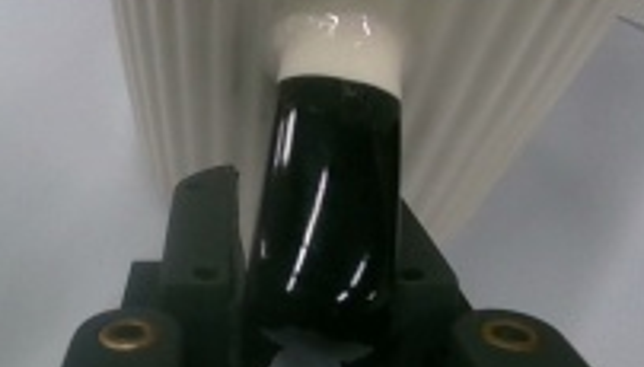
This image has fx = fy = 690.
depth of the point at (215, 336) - 7.5 cm
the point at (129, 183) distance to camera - 15.9 cm
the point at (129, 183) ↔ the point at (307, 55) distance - 10.2 cm
